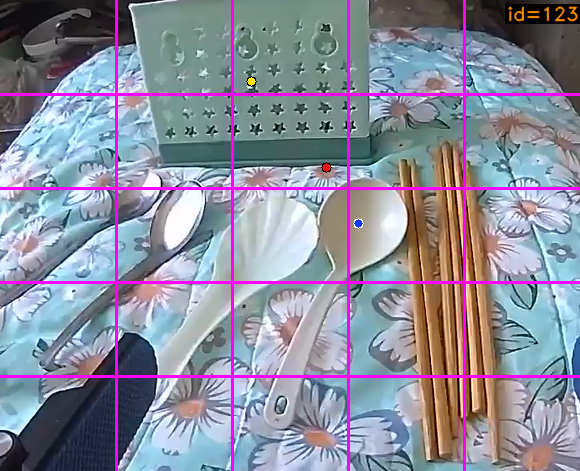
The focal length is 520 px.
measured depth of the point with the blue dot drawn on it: 33.2 cm.
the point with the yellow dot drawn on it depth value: 37.7 cm.
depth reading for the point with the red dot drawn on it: 39.4 cm.
